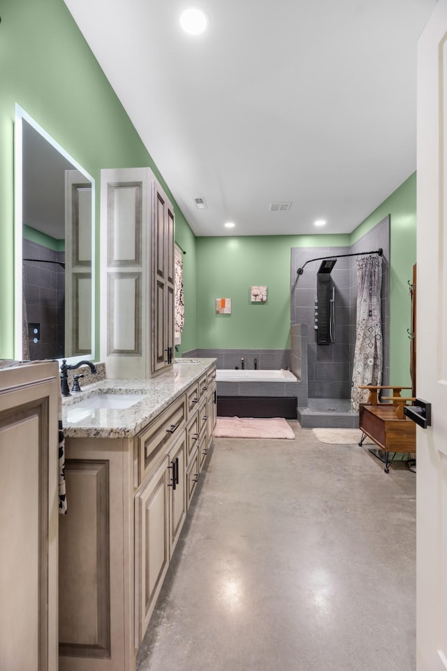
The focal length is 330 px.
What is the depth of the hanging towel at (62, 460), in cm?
95.8
